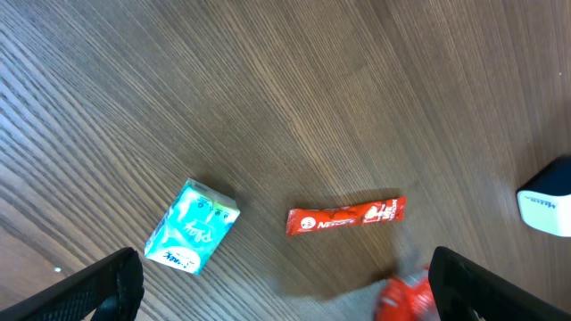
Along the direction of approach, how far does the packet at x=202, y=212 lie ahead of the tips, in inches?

Looks like 5 inches.

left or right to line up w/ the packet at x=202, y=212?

I'm going with left.

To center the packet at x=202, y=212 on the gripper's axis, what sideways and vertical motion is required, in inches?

Move 3 inches to the left and 3 inches down.

